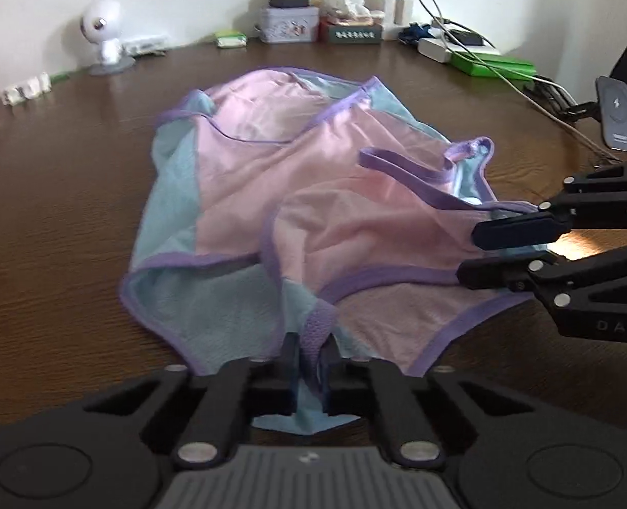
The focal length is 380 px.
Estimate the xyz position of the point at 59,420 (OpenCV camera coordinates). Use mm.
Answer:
(-53, 35, 61)

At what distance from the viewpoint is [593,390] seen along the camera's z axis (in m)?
0.162

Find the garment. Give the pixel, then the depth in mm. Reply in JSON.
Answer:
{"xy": [301, 209], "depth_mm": 229}

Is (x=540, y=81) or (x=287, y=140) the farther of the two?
(x=540, y=81)

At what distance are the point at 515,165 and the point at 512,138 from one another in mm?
64

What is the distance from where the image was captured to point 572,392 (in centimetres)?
16.3

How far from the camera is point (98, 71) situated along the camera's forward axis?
1.684ft

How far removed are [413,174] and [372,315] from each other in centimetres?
12.0

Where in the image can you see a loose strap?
[413, 171]

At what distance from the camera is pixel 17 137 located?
1.206 ft

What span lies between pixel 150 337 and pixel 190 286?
0.037 m

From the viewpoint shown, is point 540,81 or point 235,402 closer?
point 235,402

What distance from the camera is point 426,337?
0.181m

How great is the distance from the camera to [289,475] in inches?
2.18

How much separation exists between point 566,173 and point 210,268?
34.7 centimetres

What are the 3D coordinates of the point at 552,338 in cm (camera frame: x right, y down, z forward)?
(14.0, 5.0, 18.8)

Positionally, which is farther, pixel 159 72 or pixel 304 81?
pixel 159 72

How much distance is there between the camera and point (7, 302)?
19.5 cm

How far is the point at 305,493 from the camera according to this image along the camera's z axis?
0.051 m
